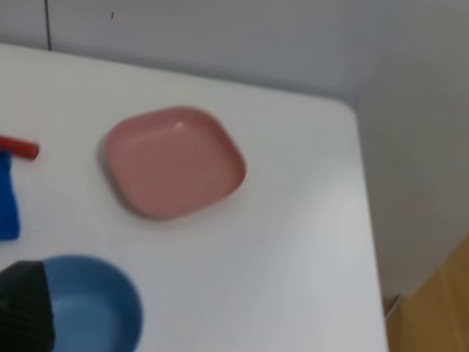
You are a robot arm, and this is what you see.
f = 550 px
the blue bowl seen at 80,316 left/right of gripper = left
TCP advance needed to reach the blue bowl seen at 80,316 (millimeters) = 275
